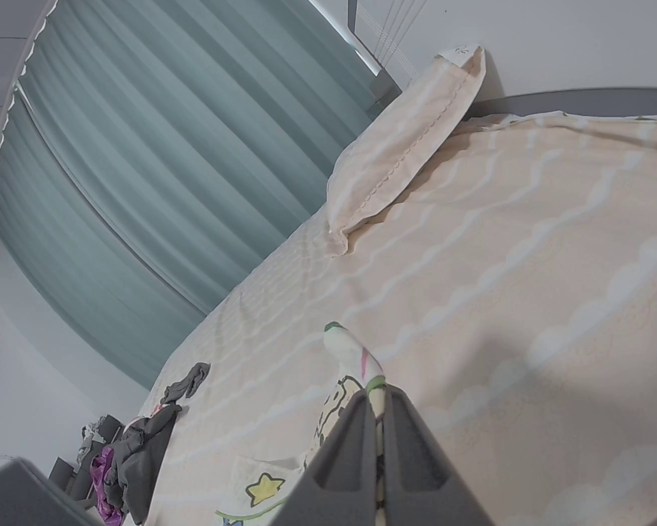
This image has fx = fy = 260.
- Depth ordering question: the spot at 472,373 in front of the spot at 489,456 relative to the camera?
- Nope.
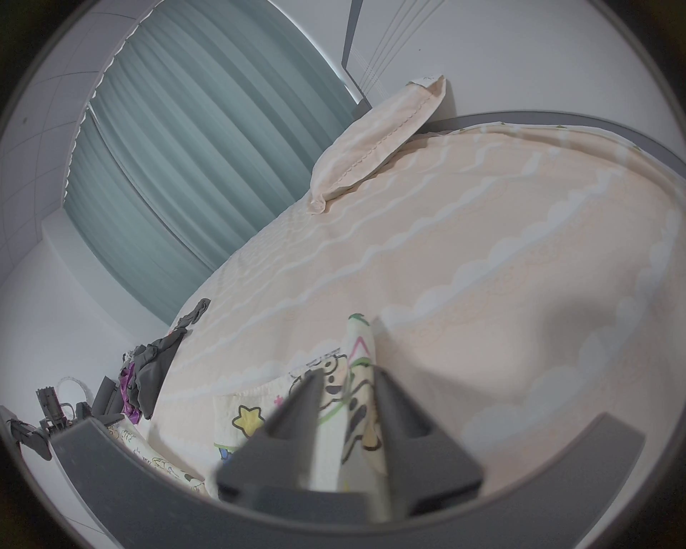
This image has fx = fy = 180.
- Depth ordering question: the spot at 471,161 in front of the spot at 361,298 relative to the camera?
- Nope.
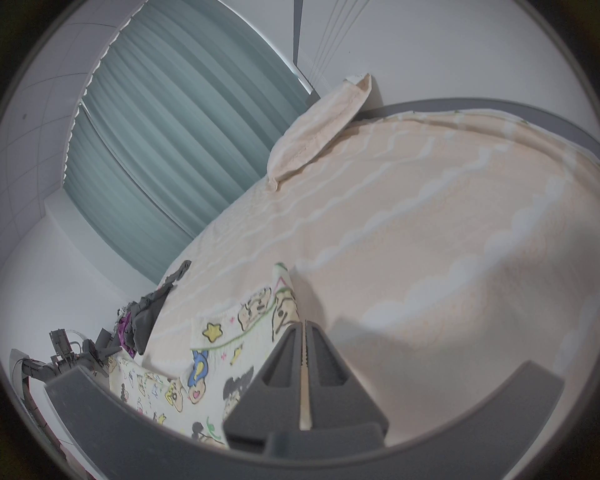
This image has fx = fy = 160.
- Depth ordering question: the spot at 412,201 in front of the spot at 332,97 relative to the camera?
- Yep.
